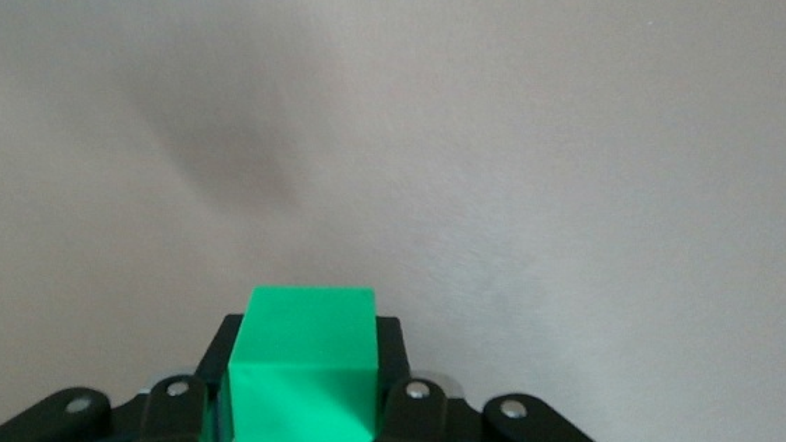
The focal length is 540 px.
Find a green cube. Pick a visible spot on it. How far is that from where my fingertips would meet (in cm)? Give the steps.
Where the fingertips would meet: pixel (311, 370), depth ≈ 16.4 cm
Green cube: pixel (305, 354), depth ≈ 13.0 cm
Ahead = object depth − fingertip depth = 13.0 − 16.4 = -3.4 cm
Right of the fingertips ≈ 0.1 cm
Down from the fingertips ≈ -1.7 cm
Total distance = √(ahead² + right² + down²) = √((-3.4)² + 0.1² + (-1.7)²) = 3.8 cm
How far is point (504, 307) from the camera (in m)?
0.258
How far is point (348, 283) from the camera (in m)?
0.253
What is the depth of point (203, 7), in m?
0.227
